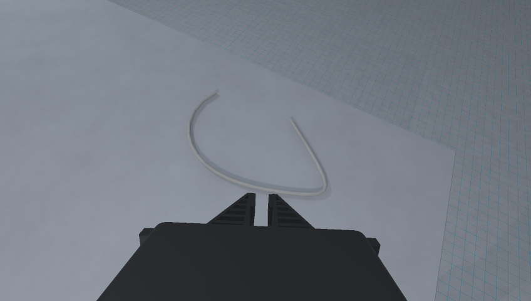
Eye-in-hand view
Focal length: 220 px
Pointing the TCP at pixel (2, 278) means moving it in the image down.
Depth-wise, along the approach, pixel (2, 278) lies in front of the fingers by 77 millimetres.
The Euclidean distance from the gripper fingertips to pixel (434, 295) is 301 millimetres.
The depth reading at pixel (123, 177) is 340 millimetres.
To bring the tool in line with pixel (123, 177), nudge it left.
